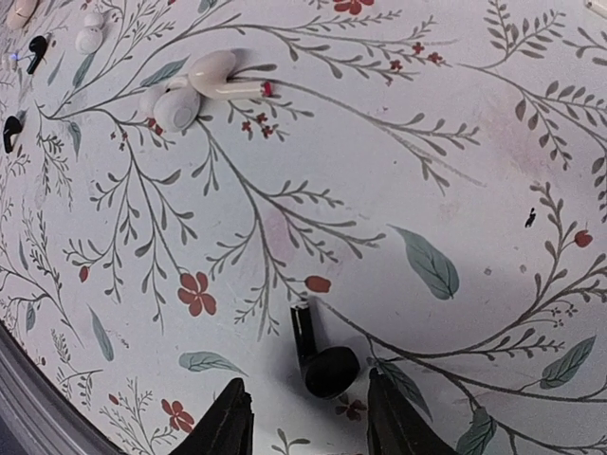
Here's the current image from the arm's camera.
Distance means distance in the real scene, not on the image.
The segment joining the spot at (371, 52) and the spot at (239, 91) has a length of 2 inches.
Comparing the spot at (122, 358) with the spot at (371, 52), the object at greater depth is the spot at (122, 358).
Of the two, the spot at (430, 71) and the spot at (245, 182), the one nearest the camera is the spot at (430, 71).
